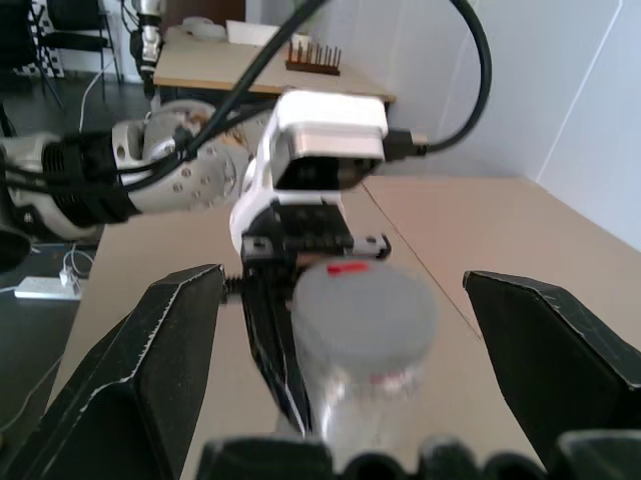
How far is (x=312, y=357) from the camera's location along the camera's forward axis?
12.0 cm

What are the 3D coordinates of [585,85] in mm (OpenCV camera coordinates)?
(514, -293, 741)

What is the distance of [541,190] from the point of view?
0.82m

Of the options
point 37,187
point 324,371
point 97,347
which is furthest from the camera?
point 37,187

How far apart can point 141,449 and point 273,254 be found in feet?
0.38

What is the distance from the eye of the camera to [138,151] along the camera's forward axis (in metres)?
0.24

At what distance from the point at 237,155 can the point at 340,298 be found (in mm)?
150

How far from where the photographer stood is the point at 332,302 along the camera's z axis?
128mm

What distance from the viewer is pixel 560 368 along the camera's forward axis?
6.9 centimetres

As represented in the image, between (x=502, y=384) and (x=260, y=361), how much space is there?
0.09m

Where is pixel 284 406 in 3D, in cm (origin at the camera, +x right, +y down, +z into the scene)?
(-1.0, 5.7, 13.4)

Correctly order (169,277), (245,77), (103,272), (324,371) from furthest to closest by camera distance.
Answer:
(103,272) > (245,77) > (324,371) > (169,277)

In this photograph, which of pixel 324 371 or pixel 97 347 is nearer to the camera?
pixel 97 347

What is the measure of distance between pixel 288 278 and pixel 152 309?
0.348 feet

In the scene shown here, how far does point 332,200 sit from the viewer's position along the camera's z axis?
0.650ft

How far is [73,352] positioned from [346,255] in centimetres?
28.6

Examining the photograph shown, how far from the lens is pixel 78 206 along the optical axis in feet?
0.80

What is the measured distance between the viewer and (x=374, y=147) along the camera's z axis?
0.16m

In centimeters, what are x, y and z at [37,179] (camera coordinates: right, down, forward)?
(-16.0, -3.5, 22.6)

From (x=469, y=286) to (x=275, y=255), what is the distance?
0.300 ft

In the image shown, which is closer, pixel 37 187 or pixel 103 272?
pixel 37 187

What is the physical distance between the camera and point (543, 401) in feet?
0.24

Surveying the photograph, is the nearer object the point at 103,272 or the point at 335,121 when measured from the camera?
the point at 335,121
